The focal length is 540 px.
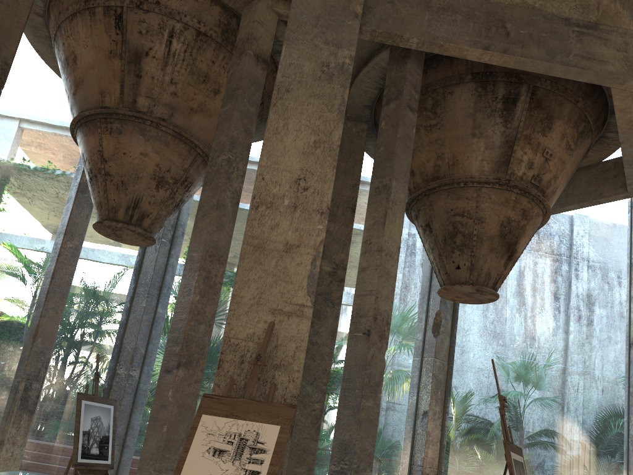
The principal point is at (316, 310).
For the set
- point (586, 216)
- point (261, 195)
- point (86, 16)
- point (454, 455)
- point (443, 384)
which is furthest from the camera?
point (586, 216)

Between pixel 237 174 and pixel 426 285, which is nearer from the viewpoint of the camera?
pixel 237 174

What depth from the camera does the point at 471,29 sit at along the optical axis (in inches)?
233

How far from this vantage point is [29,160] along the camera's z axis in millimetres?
40227

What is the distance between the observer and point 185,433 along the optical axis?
536 centimetres

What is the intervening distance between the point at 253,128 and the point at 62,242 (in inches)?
162

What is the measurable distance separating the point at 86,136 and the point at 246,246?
4.03 m

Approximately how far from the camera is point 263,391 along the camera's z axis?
12.9ft

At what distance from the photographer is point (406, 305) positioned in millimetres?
45966

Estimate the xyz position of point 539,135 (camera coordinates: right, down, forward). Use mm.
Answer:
(2784, -2196, 6786)

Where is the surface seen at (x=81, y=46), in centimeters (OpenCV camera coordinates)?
(-289, -326, 670)

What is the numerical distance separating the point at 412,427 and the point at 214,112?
3458 cm

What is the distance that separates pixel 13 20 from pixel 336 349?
135ft

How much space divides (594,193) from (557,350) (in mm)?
45138

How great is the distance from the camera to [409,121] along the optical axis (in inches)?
249

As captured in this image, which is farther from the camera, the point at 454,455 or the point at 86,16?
the point at 454,455

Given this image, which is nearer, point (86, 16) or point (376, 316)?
point (376, 316)

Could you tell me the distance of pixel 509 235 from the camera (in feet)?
23.2

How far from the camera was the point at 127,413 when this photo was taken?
9209 mm

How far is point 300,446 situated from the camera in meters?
7.61

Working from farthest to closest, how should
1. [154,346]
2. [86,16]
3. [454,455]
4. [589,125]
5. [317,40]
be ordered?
[454,455] → [154,346] → [589,125] → [86,16] → [317,40]

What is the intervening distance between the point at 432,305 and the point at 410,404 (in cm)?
3033

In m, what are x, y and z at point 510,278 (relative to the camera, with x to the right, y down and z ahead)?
(17.85, -3.04, 50.04)
